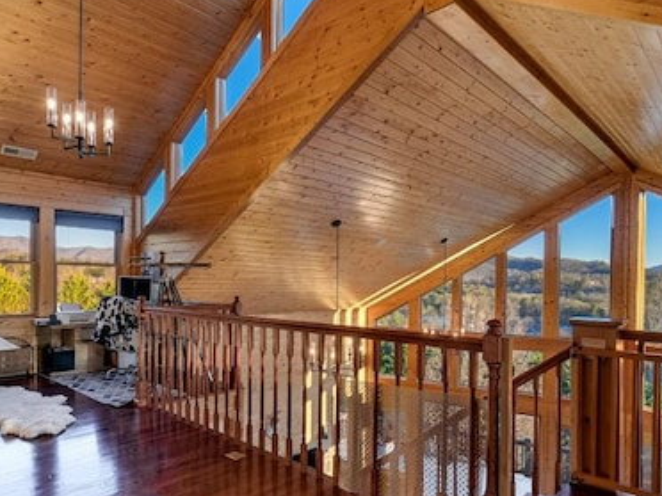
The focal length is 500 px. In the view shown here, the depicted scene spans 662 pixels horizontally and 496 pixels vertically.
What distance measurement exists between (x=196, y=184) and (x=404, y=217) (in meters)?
2.59

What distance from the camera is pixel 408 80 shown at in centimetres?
410

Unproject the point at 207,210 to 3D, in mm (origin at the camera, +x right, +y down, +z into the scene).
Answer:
(-1422, -411, 5661)

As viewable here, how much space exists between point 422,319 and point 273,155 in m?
5.11

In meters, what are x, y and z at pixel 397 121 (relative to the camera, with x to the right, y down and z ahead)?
(0.58, -1.11, 4.54)

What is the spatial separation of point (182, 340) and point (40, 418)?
129 cm

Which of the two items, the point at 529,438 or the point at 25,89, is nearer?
the point at 25,89

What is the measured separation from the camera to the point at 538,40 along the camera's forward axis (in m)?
3.56

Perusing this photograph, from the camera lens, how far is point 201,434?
3.57 metres

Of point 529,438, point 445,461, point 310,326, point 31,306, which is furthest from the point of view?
point 529,438

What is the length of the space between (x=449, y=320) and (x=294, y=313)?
8.67 ft

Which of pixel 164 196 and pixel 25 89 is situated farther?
pixel 164 196

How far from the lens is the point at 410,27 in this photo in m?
3.62

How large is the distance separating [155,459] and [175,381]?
1.04 m

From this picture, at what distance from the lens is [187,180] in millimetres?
5771

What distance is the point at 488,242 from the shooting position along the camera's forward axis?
316 inches

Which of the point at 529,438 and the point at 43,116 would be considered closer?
the point at 43,116

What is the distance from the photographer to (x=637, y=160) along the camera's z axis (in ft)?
20.8

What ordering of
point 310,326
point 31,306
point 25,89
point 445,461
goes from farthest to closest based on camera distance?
1. point 31,306
2. point 25,89
3. point 310,326
4. point 445,461

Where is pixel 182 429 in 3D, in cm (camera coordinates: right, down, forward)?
(-115, 140, 370)

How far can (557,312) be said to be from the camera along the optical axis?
7.43 metres

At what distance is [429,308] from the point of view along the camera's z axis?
874 cm

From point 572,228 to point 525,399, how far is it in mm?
2808
